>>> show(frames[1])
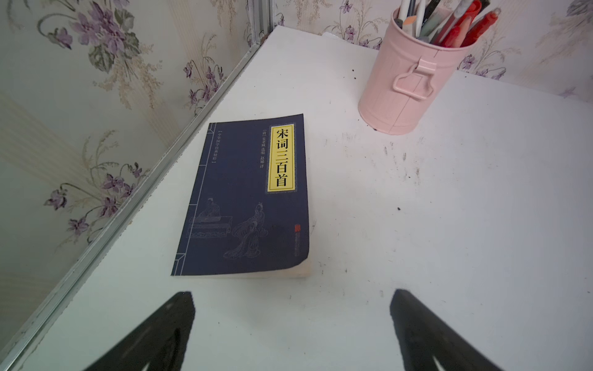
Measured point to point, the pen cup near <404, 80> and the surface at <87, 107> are 0.341 meters apart.
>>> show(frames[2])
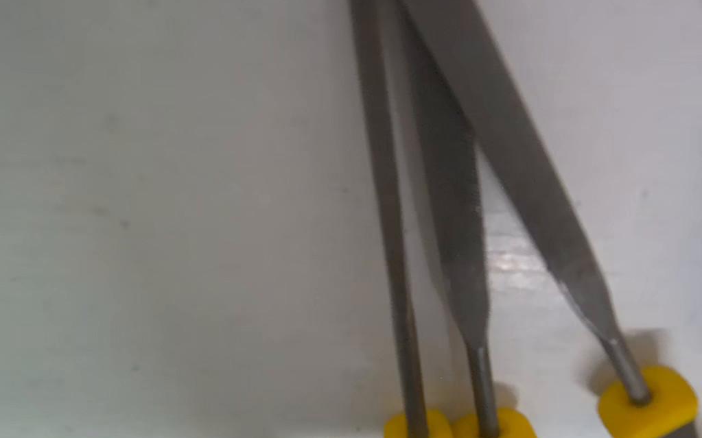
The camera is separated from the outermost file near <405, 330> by 0.077 meters.
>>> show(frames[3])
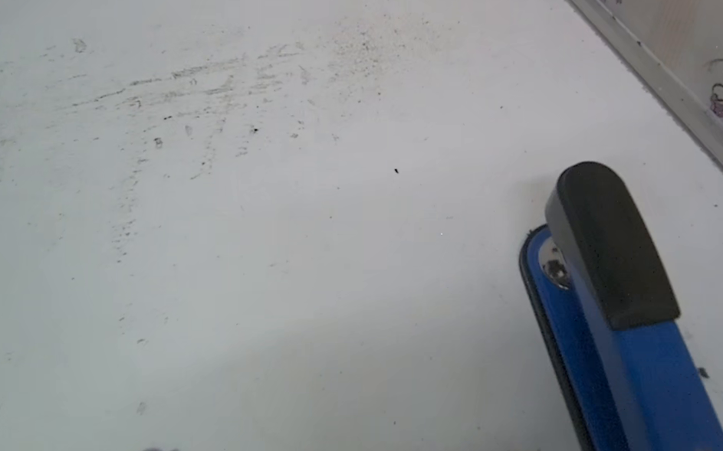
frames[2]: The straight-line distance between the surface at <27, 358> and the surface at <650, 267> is 0.106 meters.
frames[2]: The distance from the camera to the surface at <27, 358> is 0.081 meters.
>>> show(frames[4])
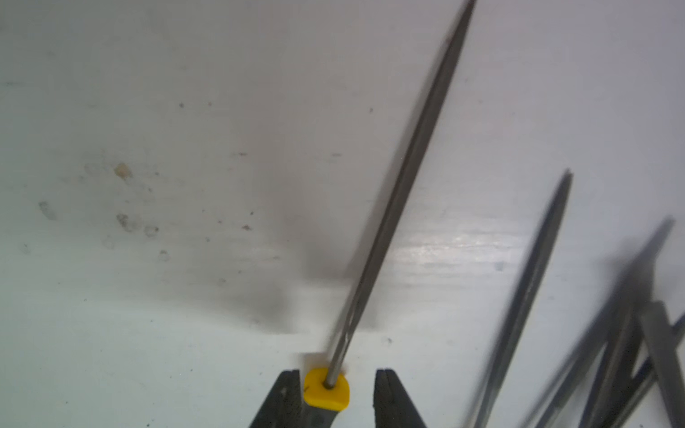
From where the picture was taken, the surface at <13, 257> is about 0.092 meters away.
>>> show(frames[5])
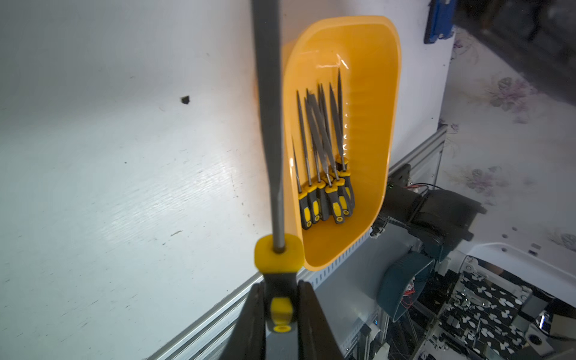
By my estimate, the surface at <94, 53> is 0.128 meters from the camera.
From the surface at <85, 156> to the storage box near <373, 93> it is 0.282 meters.
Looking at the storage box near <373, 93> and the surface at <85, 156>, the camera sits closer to the surface at <85, 156>.
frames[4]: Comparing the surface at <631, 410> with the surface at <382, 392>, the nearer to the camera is the surface at <382, 392>.
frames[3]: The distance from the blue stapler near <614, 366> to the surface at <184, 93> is 0.298 meters.
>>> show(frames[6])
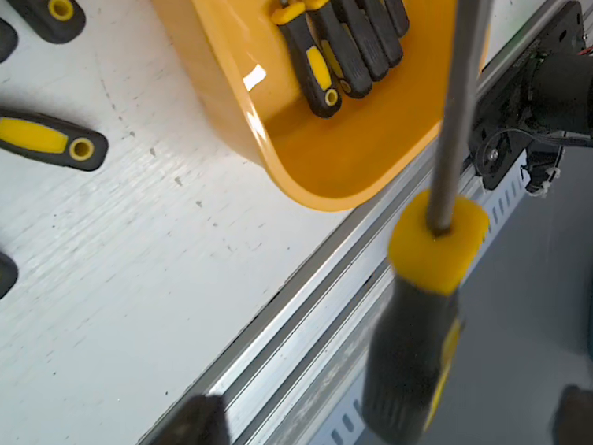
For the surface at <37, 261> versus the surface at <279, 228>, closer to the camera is the surface at <37, 261>.
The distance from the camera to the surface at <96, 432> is 0.276 meters.
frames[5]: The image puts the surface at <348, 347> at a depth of 0.627 meters.
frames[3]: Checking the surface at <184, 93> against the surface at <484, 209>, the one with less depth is the surface at <484, 209>.
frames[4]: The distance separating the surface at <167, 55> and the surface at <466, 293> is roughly 0.104 meters.
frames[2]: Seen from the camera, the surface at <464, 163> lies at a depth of 0.064 meters.
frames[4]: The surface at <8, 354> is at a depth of 0.110 meters.
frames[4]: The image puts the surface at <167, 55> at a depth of 0.070 meters.
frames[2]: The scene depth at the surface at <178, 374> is 0.083 meters.
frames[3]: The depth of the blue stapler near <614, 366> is 0.176 meters.
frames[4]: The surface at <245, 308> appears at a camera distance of 0.102 meters.
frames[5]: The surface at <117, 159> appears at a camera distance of 0.150 meters.
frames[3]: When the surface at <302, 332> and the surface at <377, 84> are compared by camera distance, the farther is the surface at <377, 84>.
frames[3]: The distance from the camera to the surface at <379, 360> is 0.225 meters.
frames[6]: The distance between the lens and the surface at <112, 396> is 0.276 meters.
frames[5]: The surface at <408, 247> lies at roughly 0.675 meters from the camera.
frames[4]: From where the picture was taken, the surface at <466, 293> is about 0.099 meters away.
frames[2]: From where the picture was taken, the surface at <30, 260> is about 0.074 meters away.
